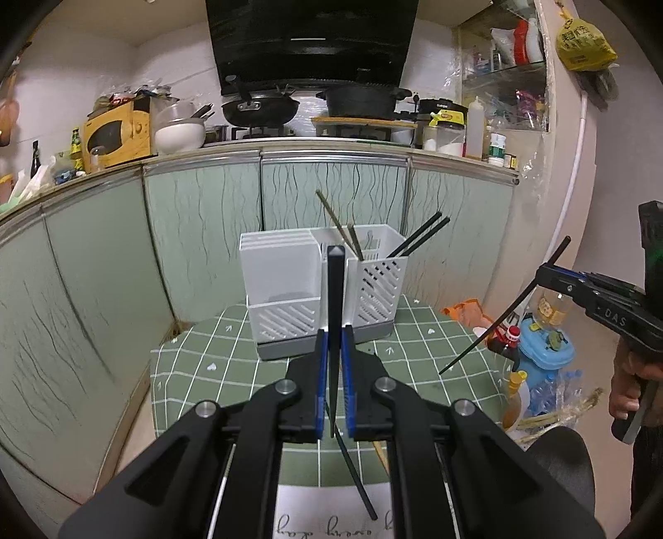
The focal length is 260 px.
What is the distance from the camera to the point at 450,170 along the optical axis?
2.301 feet

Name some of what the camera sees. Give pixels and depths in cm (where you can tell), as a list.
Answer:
- black chopstick [335, 290]
- green checked tablecloth [216, 357]: 37.9 cm
- white sheet [307, 514]
- white utensil holder [290, 282]: 35.1 cm

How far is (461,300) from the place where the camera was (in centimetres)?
94.2

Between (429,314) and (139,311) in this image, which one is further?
(139,311)

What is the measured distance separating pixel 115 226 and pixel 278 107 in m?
0.71

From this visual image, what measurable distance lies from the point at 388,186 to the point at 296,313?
550mm

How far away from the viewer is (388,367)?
384 mm

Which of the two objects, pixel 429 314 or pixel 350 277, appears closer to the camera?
pixel 350 277

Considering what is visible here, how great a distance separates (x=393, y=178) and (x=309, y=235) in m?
0.49

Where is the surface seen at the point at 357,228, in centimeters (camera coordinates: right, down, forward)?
(4.2, -7.7, 41.2)

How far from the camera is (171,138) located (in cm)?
61.3

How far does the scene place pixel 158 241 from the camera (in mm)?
789

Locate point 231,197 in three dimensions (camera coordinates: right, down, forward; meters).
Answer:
(-0.319, -0.248, 0.736)

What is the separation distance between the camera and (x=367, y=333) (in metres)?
0.42

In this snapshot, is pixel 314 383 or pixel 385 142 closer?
pixel 314 383

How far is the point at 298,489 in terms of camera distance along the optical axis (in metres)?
0.21

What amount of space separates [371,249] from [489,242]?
661 millimetres

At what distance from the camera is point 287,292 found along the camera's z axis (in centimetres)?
35.7
